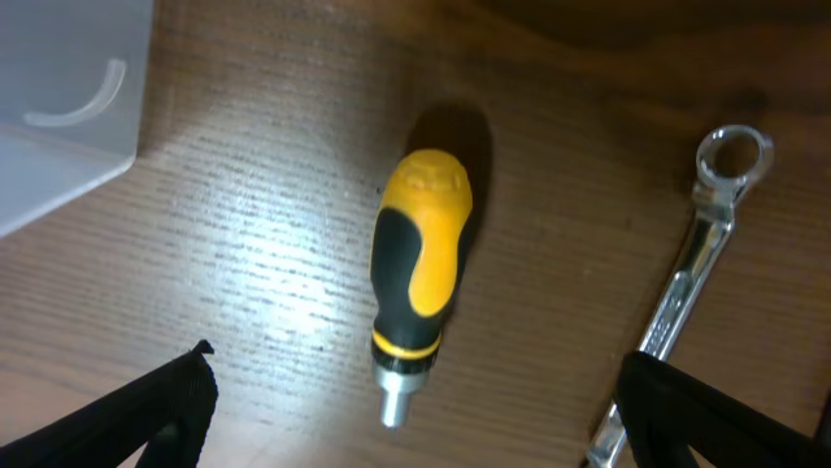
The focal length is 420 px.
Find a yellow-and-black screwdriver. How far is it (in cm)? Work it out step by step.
Pixel: (422, 239)
Endpoints: (370, 276), (451, 299)
Size in the image = √((451 - 370)² + (299 - 276)²) = 84 px
Actual size ≈ 2.6 cm
Depth = focal length · actual size / size in the image = 420 · 2.6 / 84 = 13.0 cm
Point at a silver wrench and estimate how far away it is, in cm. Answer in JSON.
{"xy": [719, 190], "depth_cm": 14.1}
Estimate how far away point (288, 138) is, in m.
0.14
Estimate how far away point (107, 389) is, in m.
0.18
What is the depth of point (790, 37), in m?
0.12
